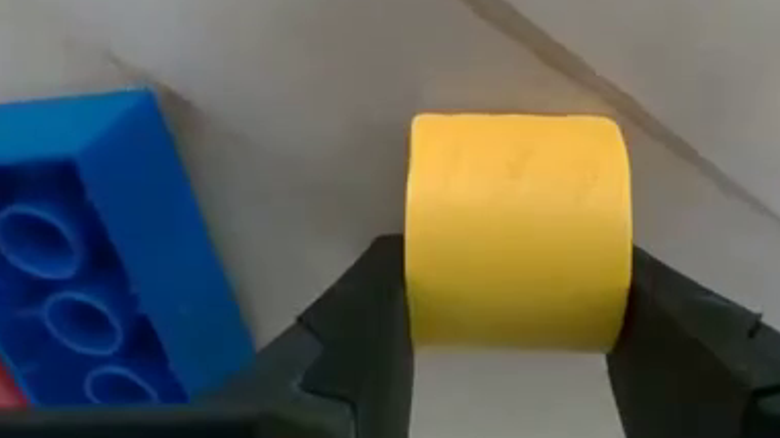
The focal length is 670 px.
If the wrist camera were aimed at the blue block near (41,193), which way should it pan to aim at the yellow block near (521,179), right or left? right
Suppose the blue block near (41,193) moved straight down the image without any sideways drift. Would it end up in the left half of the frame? yes
